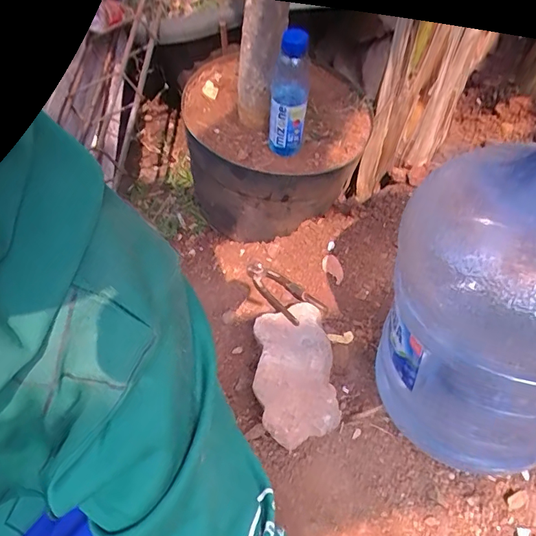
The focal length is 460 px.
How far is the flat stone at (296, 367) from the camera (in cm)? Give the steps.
Endpoints: (272, 312), (292, 451)
Actual size ~ 21.5 cm
Size in pixels = sqrt((292 - 272)**2 + (451 - 312)**2) = 140 px
Depth = focal length * actual size / size in pixels = 460 * 21.5 / 140 = 70.6 cm
